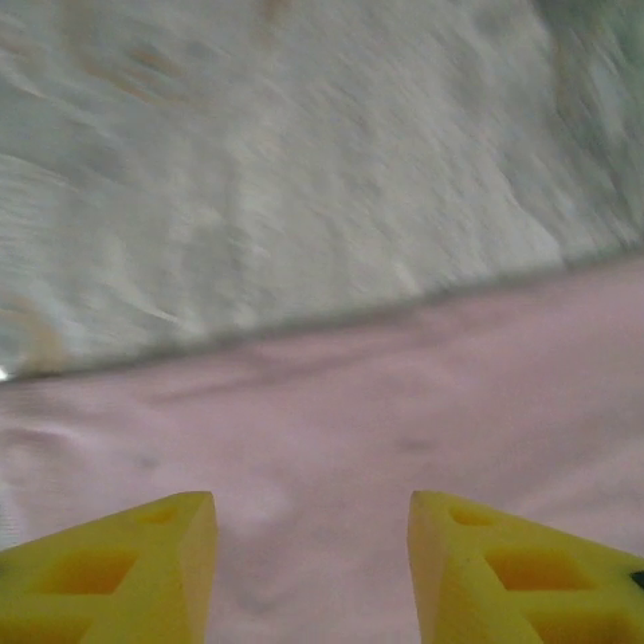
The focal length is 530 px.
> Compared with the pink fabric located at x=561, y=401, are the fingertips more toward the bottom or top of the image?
Bottom.
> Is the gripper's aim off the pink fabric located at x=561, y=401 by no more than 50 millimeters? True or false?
False.
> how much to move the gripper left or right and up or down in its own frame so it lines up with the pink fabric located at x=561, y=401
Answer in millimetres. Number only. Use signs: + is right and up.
(104, -52)
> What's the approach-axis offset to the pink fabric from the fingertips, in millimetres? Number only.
115
